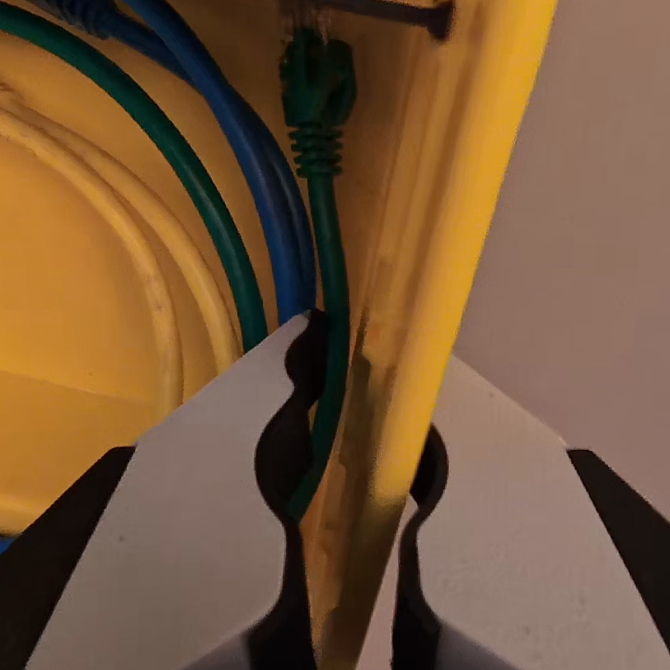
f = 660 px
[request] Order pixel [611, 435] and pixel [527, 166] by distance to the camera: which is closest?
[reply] pixel [527, 166]
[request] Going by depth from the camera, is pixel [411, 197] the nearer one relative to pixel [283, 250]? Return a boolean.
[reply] True
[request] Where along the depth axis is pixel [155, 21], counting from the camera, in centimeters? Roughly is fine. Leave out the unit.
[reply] 14
